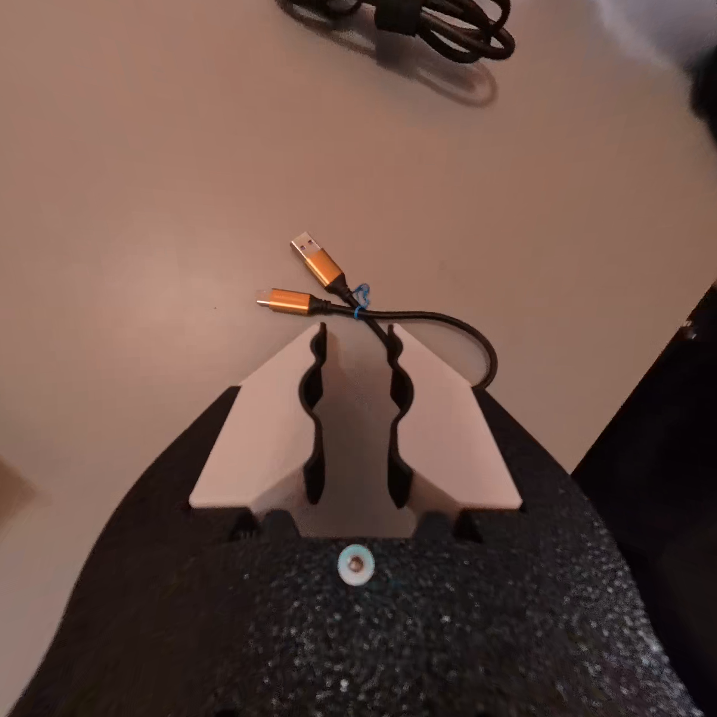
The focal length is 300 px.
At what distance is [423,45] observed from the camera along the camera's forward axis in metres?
0.178

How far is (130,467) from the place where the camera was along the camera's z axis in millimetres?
153

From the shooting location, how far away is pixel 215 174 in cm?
15.6

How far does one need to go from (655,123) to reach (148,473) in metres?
0.361

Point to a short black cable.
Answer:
(446, 322)

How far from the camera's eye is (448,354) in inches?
7.52

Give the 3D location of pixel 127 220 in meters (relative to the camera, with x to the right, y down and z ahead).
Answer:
(-0.114, -0.068, 0.148)

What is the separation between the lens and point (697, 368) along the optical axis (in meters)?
0.268

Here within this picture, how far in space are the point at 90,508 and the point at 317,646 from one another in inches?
6.72

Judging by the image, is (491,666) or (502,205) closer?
(491,666)

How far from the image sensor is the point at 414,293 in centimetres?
18.4

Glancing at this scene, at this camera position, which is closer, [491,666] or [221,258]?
[491,666]

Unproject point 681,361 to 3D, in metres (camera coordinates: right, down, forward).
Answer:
(0.303, 0.003, 0.282)

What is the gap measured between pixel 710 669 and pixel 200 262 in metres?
0.363

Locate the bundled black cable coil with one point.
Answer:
(419,27)

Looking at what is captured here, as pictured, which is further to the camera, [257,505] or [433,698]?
[257,505]

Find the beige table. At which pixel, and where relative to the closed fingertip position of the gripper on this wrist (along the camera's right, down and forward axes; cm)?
(155, 174), offset (-10.1, -7.7, -0.2)

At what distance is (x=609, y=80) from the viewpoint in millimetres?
207

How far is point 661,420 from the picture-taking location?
24.8 centimetres

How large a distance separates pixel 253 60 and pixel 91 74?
0.076 metres
